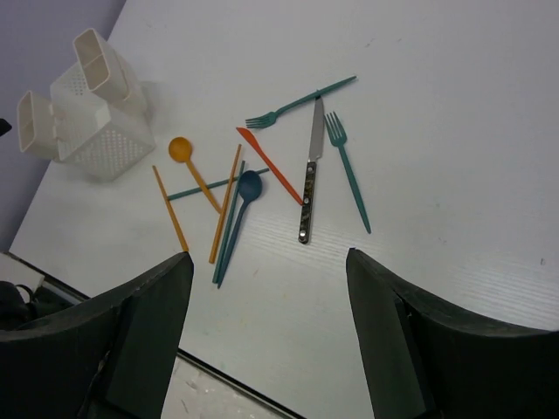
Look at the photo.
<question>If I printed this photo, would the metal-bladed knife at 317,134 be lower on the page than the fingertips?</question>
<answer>No.</answer>
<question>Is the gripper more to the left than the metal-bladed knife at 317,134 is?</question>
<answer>Yes.</answer>
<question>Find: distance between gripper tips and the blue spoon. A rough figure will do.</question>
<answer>36 cm.</answer>
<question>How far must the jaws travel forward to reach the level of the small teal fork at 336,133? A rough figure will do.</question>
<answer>31 cm.</answer>
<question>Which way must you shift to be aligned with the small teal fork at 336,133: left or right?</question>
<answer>Right.</answer>
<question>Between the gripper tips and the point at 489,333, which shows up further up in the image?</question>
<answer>The gripper tips.</answer>
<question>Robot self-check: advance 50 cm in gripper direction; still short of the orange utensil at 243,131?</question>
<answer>No.</answer>
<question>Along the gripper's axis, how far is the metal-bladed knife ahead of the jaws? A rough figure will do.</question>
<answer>32 cm.</answer>
